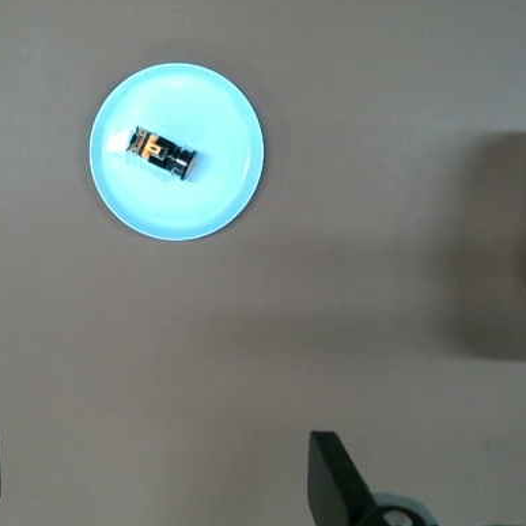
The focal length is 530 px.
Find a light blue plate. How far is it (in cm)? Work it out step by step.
Pixel: (184, 102)
Edge pixels: (176, 64), (176, 239)
Apparent span = 239 - 64 = 175 px
Real span ~ 18.5 cm
Distance from the camera = focal length * real span / apparent span = 530 * 18.5 / 175 = 56.0 cm
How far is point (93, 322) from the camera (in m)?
0.608
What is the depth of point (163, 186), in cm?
58.0
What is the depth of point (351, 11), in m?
0.554
